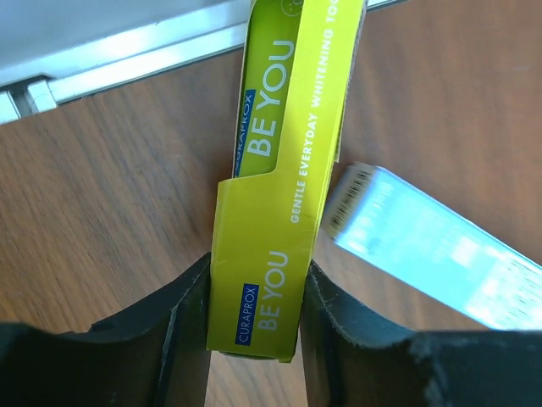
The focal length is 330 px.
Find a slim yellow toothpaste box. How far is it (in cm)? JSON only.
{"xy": [300, 47], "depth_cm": 10.0}
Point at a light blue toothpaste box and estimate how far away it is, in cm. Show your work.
Pixel: (378, 218)
Endpoints: (420, 290), (461, 217)
Size in the image = √((461 − 420)² + (290 − 217)²) = 84 px
True size ≈ 3.6 cm
Distance = focal length × true size / size in the image = 330 × 3.6 / 84 = 14.1 cm
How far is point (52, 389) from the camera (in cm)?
4.0
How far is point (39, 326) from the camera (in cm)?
16.5
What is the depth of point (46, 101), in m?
0.152
